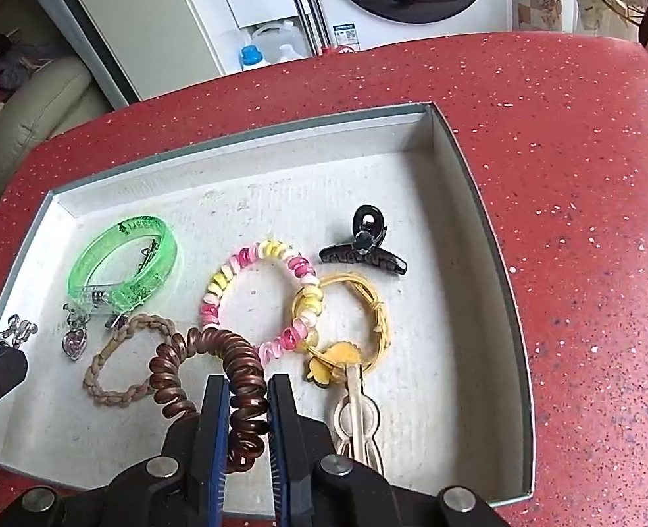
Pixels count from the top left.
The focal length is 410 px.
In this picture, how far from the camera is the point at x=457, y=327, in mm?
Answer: 180 mm
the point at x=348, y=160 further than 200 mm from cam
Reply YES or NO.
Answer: YES
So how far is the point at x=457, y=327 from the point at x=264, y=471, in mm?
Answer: 107 mm
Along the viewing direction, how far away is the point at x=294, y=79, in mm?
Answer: 340 mm
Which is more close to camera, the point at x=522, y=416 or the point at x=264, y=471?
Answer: The point at x=522, y=416
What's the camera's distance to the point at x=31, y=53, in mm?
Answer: 827 mm
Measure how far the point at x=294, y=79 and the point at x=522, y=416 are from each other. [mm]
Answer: 319 mm
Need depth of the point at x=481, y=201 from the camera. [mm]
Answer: 176 mm
